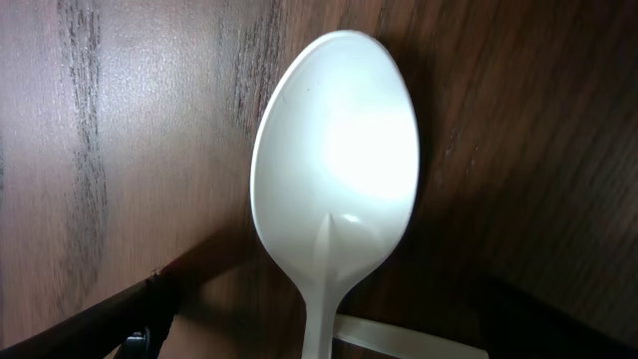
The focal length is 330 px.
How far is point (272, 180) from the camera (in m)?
0.079
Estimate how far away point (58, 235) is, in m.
0.089
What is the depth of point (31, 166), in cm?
8.2
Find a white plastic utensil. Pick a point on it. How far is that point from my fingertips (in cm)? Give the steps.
Where the fingertips would meet: at (318, 294), depth ≈ 9.5 cm
White plastic utensil: at (335, 169), depth ≈ 7.8 cm
Forward = object depth - fingertip depth = 7.8 - 9.5 = -1.7 cm
Right of the fingertips ≈ 0.4 cm
Down from the fingertips ≈ -3.6 cm
Distance = √(forward² + right² + down²) = √((-1.7)² + 0.4² + (-3.6)²) = 4.0 cm
